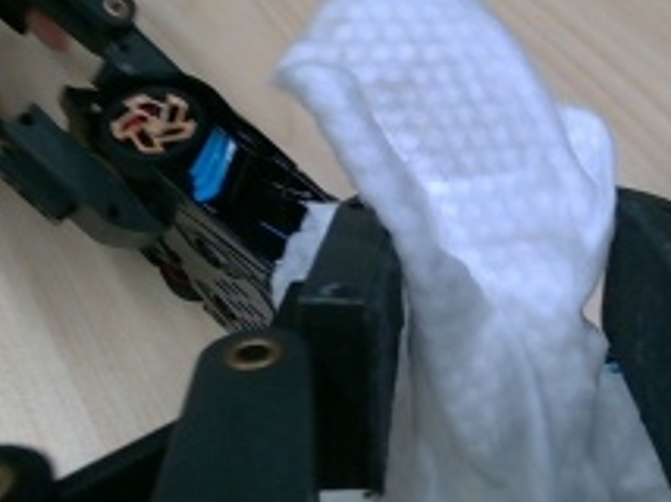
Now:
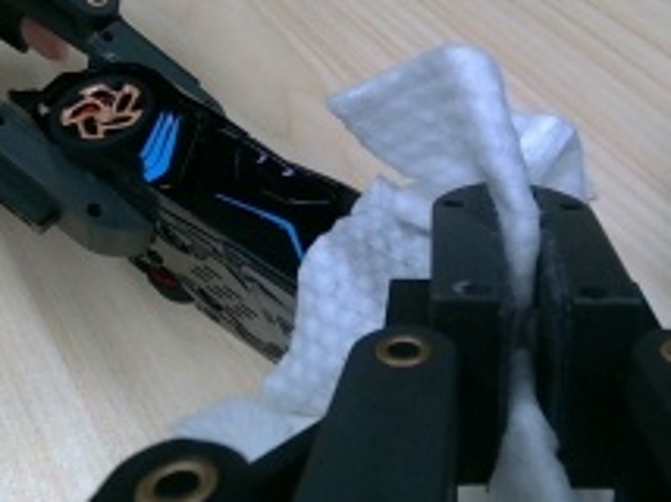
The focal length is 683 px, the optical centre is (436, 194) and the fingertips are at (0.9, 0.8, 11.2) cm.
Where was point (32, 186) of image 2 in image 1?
[55, 183]
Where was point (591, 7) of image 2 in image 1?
[584, 45]
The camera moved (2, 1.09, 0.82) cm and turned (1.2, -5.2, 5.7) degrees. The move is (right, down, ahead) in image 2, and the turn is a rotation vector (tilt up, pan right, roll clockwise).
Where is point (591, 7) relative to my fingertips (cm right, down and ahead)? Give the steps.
Match in image 1: (584, 45)
Lens distortion: small
Without the rotation = (584, 45) rotated by (-1.2, 5.2, -5.7) degrees = (634, 39)
Disparity in x = 634 - 591 = 43 px
Pixels from centre = 634 - 436 = 198 px
Depth = (focal length · move right - pixels from centre · move ahead) / disparity = (683 · 2 - 198 · 0.82) / 43 = (1366 - 162.36) / 43 = 1203.64 / 43 = 28.0 cm
Right of the camera = (x - centre x) · depth / focal length = (591 - 436) · 28.0 / 683 = 6.4 cm
Down from the camera = (y - centre y) · depth / focal length = (7 - 194) · 28.0 / 683 = -7.7 cm
From the fingertips = (right, down, depth) - fingertips = (6.4, -7.7, 28.0) - (0.9, 0.8, 11.2) = (5.5, -8.5, 16.8) cm
Between the fingers? no
